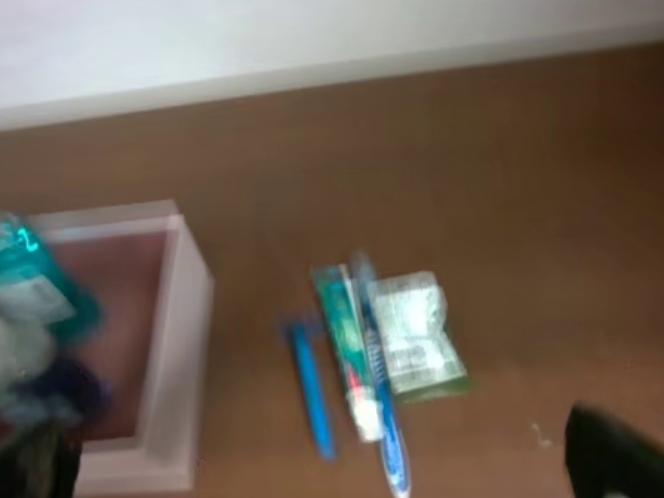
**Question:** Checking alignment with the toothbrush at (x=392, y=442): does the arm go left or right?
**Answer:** right

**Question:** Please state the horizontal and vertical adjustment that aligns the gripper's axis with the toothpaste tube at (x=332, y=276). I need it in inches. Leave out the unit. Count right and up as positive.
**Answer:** [1.2, -4.9]

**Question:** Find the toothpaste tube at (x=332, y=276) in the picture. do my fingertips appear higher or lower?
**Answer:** lower

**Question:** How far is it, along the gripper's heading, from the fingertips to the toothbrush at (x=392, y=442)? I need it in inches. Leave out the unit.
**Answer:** 7.2

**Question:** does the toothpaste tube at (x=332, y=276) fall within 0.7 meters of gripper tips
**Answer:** yes

